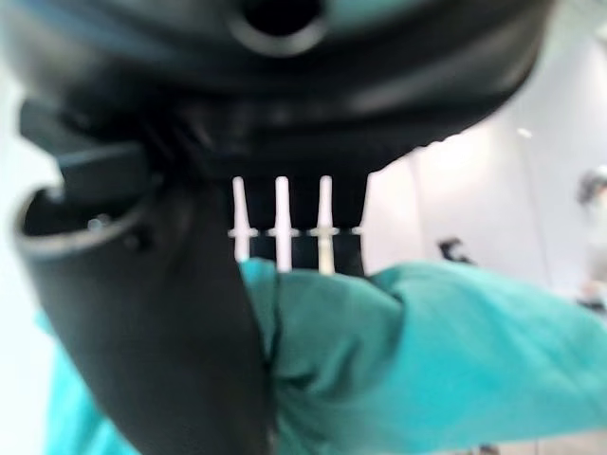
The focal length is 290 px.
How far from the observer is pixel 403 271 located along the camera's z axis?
0.375ft

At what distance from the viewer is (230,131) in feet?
0.222

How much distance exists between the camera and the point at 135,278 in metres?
0.065

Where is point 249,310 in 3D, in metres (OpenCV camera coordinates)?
(-0.016, 0.022, 0.086)

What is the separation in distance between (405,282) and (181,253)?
0.081 metres

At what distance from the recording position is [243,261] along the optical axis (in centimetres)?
9.4

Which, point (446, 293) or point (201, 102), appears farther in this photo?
point (446, 293)

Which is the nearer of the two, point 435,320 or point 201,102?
point 201,102

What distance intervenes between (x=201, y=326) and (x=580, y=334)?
13.2cm

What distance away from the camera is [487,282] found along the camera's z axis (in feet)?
0.366

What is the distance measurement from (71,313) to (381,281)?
0.095 metres

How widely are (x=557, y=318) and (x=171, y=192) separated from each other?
136 millimetres

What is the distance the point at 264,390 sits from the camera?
94 millimetres

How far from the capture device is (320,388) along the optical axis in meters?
0.095

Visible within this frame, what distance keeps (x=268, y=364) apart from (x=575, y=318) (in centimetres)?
11.4

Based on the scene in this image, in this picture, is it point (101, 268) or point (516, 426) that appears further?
point (516, 426)

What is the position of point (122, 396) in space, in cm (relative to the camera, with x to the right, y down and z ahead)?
(-4.4, 3.9, 7.1)

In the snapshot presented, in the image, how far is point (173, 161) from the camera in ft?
0.211

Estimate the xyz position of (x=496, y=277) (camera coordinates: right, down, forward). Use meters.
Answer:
(0.077, 0.016, 0.115)

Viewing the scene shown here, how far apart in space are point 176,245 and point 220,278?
15 mm

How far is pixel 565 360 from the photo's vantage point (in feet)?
0.333
